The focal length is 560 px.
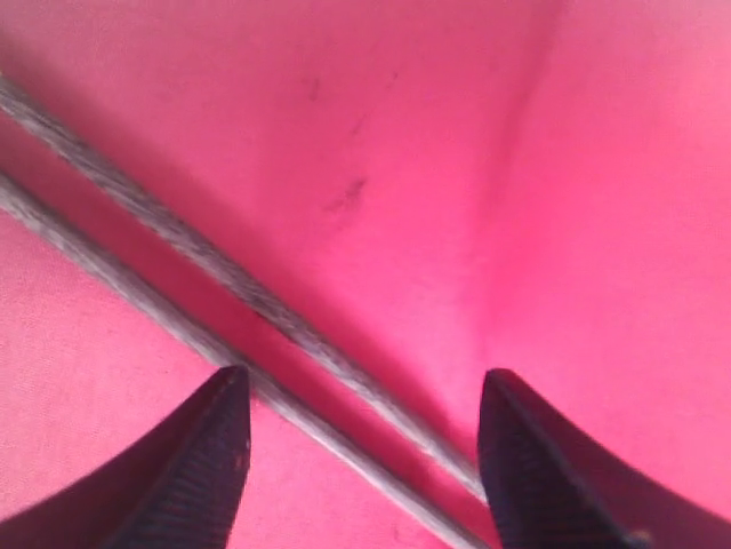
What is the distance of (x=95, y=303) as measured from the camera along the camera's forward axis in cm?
12.7

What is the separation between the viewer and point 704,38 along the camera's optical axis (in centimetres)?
18.7

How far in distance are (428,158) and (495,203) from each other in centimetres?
2.3

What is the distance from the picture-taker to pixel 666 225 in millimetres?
172

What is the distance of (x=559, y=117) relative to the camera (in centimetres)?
16.6

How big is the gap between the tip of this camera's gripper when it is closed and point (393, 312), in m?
0.032

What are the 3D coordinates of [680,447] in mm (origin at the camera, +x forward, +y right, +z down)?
(161, 90, 55)

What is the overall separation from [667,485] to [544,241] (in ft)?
0.248

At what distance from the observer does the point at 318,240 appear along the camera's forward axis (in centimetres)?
14.2

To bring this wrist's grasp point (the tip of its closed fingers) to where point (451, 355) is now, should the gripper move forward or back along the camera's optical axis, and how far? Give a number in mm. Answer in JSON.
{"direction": "forward", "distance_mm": 28}

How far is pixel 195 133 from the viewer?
0.455 feet

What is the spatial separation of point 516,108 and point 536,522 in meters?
0.113

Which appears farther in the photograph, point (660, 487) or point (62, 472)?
point (62, 472)

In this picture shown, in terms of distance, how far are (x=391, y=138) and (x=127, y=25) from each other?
7.0 cm

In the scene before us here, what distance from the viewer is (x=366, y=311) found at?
0.470 feet

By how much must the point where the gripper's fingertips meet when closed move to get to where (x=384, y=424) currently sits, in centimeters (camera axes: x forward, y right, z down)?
(1.9, 0.4, 0.9)

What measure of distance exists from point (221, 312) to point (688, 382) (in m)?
0.134

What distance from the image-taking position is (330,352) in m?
0.136

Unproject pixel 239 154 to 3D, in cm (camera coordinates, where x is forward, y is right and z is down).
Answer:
(14.0, -3.1, -2.4)

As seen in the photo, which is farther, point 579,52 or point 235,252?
point 579,52

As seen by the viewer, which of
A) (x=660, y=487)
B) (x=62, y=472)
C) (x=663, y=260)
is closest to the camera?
(x=660, y=487)

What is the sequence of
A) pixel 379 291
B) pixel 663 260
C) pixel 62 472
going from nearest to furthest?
pixel 62 472 → pixel 379 291 → pixel 663 260

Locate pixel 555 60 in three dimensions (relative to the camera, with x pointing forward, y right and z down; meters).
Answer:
(0.168, 0.057, -0.057)

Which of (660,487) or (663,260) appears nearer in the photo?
(660,487)

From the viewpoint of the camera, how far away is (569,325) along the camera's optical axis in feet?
0.518

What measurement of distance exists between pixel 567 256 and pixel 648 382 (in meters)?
0.042

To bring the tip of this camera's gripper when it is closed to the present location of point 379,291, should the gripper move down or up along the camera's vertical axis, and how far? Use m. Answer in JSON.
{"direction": "up", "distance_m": 0.024}
